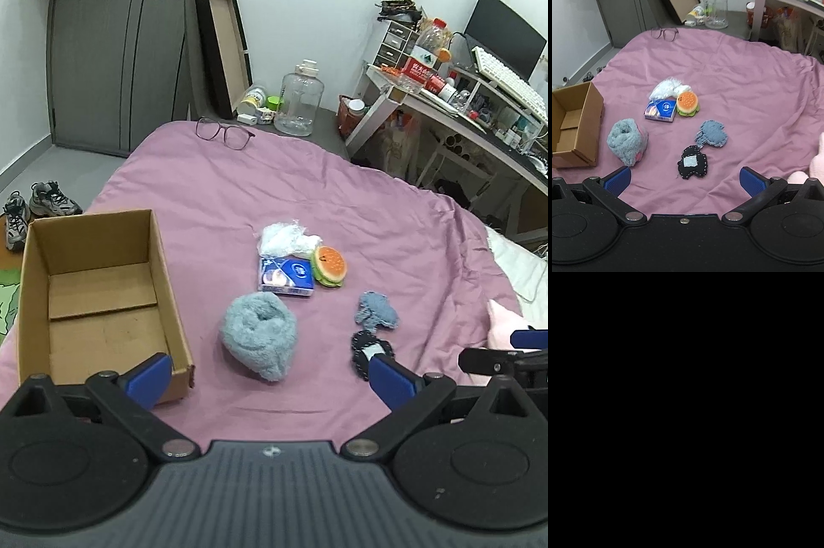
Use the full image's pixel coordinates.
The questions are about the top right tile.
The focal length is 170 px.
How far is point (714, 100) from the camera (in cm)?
41.4
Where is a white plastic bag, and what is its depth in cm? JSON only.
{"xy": [666, 86], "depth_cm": 42.5}
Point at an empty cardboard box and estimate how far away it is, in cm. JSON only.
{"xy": [570, 122], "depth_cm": 42.6}
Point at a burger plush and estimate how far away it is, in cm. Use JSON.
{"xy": [688, 104], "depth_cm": 38.2}
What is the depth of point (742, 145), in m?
0.33
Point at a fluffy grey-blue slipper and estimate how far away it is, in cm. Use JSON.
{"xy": [627, 141], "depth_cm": 32.0}
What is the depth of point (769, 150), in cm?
30.7
